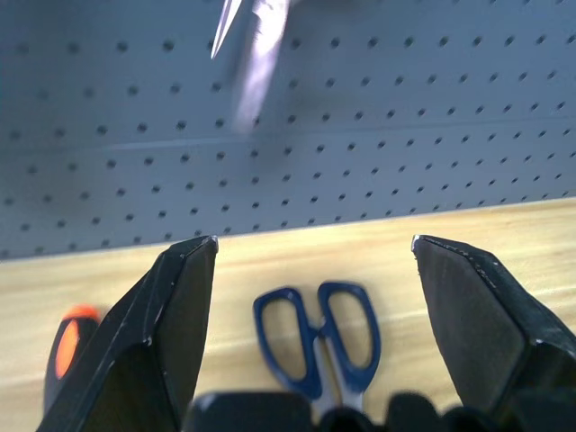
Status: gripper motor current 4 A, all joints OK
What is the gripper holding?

Nothing, it's open and empty.

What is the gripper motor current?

The gripper motor current is 4 A.

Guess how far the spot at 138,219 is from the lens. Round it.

Approx. 27 cm.

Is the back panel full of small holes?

Yes, it is.

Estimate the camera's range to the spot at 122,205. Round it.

Approx. 26 cm.

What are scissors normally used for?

Cutting things like paper

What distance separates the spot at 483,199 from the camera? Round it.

Approx. 33 cm.

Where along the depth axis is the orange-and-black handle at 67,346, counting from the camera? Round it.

Approx. 21 cm.

